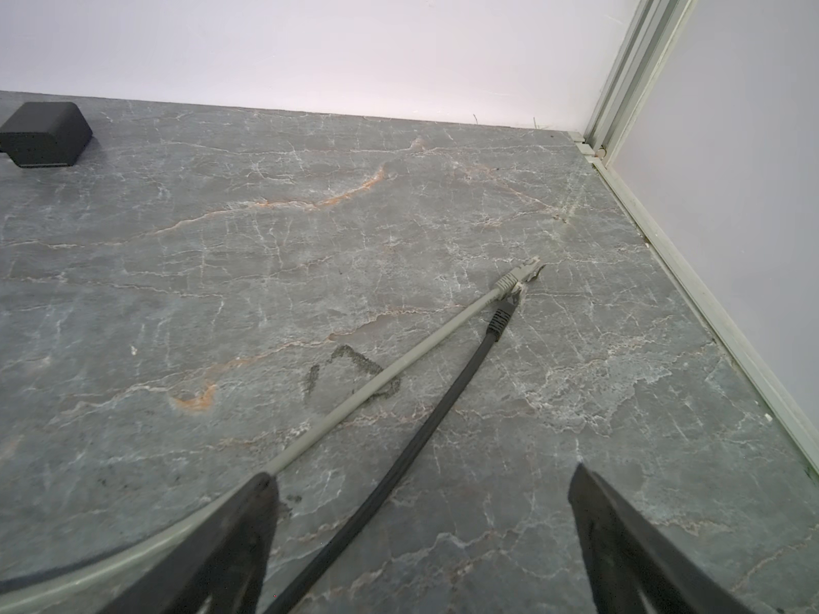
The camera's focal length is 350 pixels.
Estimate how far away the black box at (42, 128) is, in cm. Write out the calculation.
Physical span ≈ 5.0 cm
Edges: (42, 102), (42, 166)
Span in the image = 166 - 102 = 64 px
Distance = focal length × physical span / span in the image = 350 × 5.0 / 64 = 27.3 cm
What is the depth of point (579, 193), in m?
0.322
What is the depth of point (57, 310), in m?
0.190
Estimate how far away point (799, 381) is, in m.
0.252
